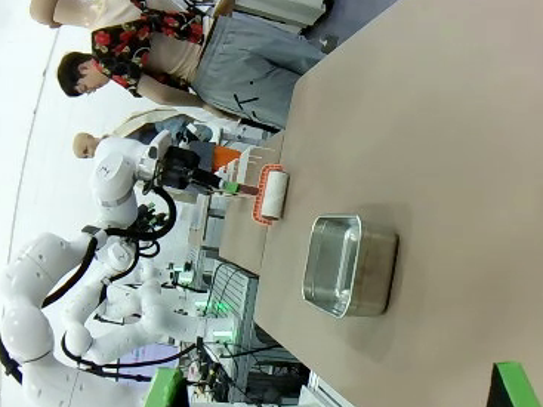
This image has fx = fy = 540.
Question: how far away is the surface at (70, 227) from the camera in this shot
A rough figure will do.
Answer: 4.6 metres, roughly.

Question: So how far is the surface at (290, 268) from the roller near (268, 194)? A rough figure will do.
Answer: About 0.2 metres.

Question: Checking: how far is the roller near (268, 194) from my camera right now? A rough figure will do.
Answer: It's about 1.2 metres away.

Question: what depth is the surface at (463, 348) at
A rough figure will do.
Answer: Somewhere near 0.5 metres.

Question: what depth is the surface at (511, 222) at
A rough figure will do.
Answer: It's about 0.4 metres away.

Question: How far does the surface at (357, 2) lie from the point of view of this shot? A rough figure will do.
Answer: It's about 3.5 metres away.

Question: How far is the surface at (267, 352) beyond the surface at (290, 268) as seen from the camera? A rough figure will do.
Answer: 1.3 metres.

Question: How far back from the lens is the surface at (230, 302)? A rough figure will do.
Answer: 2.5 metres.

